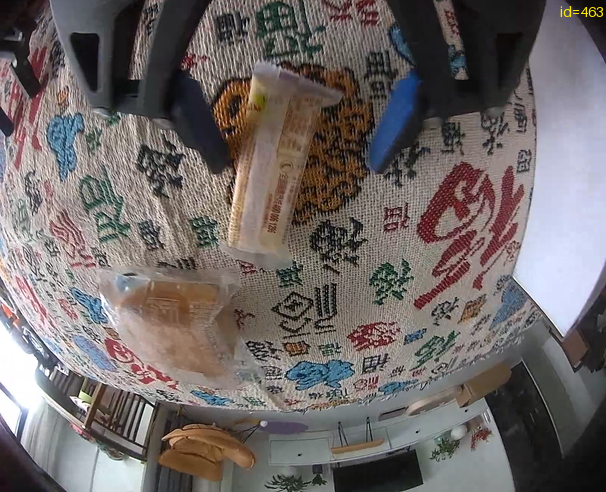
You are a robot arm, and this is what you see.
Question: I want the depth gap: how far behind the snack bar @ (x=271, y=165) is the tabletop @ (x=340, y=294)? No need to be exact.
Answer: 6cm

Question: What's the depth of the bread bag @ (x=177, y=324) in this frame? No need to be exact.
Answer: 11cm

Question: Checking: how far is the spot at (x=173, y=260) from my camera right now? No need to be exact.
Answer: 14cm

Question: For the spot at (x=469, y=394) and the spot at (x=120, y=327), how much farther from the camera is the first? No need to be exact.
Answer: 124cm

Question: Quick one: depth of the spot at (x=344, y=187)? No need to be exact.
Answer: 13cm

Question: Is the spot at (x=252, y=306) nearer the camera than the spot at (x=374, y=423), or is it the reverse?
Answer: the spot at (x=252, y=306)

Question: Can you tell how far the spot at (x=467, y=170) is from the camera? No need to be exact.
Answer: 12cm

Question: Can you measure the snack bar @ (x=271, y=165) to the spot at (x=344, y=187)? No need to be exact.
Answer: 4cm

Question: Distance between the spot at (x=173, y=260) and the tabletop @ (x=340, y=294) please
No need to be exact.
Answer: 12cm

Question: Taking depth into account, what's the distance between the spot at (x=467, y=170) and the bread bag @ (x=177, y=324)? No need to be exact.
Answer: 20cm

